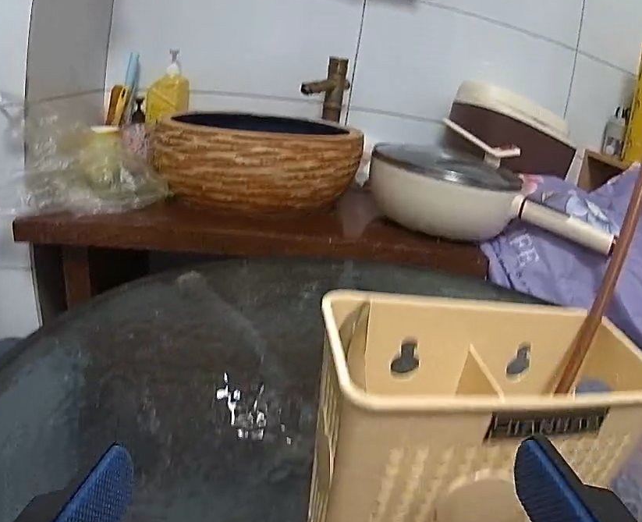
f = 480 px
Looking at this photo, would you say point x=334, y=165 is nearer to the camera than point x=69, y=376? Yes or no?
No
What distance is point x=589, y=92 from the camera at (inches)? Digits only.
44.8
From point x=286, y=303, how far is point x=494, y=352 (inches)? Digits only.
13.3
